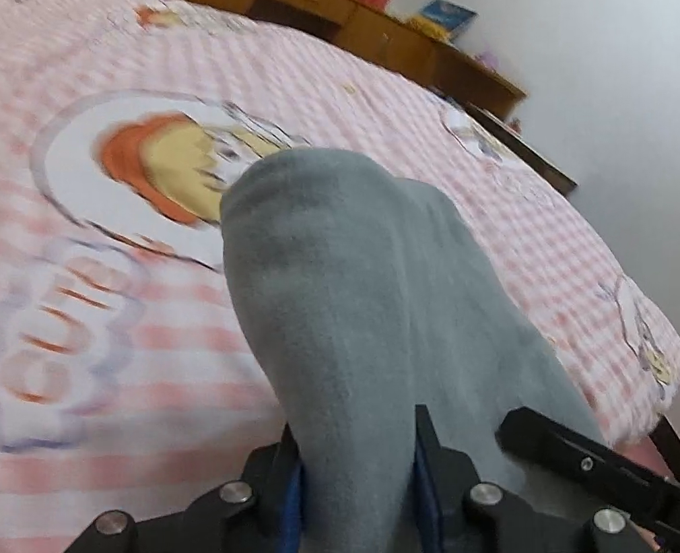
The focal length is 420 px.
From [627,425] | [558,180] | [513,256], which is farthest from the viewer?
[558,180]

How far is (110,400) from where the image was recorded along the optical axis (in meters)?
0.162

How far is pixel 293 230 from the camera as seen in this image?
100 mm

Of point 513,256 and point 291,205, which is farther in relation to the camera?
point 513,256

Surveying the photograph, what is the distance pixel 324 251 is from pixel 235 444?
0.424 feet

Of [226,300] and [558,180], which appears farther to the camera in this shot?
[558,180]

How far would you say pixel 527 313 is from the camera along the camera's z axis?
45.5 centimetres

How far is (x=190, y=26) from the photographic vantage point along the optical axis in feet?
2.142

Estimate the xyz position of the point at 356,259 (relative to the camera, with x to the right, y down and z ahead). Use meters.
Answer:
(0.004, -0.004, 0.098)

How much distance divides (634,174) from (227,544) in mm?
2164

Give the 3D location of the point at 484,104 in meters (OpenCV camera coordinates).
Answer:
(0.828, -1.017, 2.163)

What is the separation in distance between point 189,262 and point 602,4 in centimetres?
260.1

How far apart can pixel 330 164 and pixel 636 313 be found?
28.77 inches

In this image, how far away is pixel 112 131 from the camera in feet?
1.079

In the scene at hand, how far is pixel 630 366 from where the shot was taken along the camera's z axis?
466 millimetres

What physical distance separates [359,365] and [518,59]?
261.8 cm

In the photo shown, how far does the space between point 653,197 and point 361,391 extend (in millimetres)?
2079

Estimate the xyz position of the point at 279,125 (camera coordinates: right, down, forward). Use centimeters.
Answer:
(-7.6, -18.6, 48.2)

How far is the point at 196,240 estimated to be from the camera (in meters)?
0.283

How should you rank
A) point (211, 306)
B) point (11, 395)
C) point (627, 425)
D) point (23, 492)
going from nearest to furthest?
point (23, 492), point (11, 395), point (211, 306), point (627, 425)

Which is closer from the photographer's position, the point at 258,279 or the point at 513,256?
the point at 258,279

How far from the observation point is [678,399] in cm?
135.3

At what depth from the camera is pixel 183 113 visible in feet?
1.317
